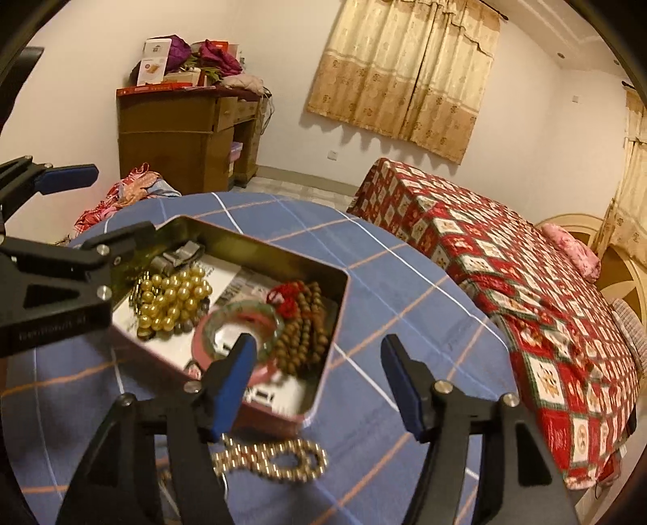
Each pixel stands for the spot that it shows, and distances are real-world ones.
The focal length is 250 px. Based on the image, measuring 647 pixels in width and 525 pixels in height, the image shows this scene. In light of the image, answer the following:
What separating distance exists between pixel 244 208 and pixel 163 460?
0.346 metres

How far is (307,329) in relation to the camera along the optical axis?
199 mm

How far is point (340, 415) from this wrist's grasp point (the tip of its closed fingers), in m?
0.087

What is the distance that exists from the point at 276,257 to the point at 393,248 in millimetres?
210

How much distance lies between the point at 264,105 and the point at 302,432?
7.185 ft

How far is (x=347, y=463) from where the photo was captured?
0.140m

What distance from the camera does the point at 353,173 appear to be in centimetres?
222.0

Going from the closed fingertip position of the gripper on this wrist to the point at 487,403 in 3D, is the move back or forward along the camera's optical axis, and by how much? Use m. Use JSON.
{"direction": "back", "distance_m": 0.067}

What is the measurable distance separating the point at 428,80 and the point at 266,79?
55.98 inches

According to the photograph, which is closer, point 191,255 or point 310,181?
point 191,255

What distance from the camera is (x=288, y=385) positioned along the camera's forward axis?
18.1cm

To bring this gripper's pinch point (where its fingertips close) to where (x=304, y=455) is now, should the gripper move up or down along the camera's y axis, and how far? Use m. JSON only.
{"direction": "down", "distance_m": 0.087}

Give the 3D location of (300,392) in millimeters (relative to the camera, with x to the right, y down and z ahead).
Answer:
(-12, 91, 178)

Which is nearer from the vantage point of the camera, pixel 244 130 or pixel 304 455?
pixel 304 455

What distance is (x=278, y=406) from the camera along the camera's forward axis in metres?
0.164

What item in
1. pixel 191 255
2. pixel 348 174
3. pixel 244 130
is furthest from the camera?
pixel 348 174

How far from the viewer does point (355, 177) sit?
7.355ft

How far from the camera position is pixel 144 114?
2.627ft

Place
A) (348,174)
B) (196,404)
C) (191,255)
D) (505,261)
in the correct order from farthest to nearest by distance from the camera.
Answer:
(348,174), (505,261), (191,255), (196,404)

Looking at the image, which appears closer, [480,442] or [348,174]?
[480,442]

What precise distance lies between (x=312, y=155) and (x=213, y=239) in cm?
214.8

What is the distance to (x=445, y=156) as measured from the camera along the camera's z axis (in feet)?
6.363

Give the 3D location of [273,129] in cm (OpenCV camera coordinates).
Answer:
(-38.8, -132.6, 194.3)

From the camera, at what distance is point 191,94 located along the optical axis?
77.9 cm

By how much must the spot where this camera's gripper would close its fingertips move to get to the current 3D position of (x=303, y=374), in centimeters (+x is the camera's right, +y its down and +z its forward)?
(-1.1, 4.4, 6.2)

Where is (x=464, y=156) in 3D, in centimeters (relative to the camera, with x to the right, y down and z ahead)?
(148.6, -119.4, 195.5)

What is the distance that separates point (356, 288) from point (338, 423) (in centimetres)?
16.6
